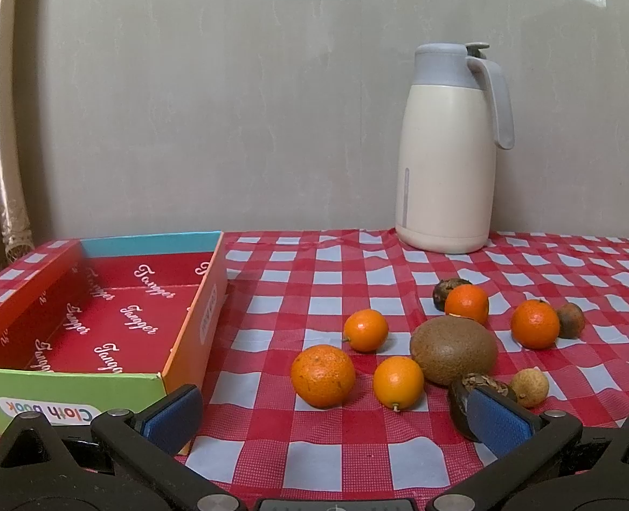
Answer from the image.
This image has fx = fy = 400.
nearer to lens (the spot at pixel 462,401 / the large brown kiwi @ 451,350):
the spot at pixel 462,401
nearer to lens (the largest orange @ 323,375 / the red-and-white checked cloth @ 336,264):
the largest orange
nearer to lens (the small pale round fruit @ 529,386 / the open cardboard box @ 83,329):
the small pale round fruit
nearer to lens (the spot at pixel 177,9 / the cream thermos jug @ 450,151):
the cream thermos jug @ 450,151
